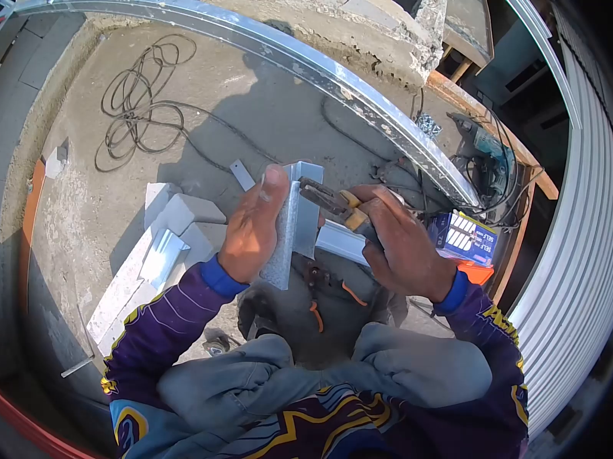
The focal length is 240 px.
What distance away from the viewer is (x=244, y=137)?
0.632 m

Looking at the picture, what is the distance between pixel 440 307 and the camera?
9.89 inches

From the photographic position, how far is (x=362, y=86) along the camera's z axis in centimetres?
36.2

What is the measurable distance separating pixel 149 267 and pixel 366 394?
505 mm

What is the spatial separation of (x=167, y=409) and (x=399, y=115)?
1.900 ft

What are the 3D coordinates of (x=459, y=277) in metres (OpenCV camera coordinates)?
(0.202, 0.062, 0.256)

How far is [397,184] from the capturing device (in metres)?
0.615

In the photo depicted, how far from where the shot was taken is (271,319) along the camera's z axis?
23.60 inches

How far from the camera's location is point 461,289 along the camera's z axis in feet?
0.804

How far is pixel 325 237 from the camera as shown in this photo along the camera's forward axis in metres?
0.627

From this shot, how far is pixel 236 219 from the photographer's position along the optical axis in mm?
221

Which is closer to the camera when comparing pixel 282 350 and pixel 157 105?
pixel 282 350

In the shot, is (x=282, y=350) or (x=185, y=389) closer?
(x=185, y=389)

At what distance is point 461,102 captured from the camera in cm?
55.8

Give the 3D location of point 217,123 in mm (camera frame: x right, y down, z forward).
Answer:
(-267, -328, 636)

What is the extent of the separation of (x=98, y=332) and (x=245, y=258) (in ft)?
2.237

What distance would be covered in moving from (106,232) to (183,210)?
56.0 centimetres

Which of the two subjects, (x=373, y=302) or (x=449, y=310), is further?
(x=373, y=302)

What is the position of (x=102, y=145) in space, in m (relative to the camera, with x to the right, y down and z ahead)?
(-0.834, -0.352, 0.648)

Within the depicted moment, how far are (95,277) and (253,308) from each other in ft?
2.380

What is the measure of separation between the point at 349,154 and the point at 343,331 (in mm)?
488

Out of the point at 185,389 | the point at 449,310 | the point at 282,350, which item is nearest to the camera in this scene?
the point at 185,389

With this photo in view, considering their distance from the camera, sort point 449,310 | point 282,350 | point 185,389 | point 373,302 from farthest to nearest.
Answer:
point 373,302 → point 282,350 → point 449,310 → point 185,389
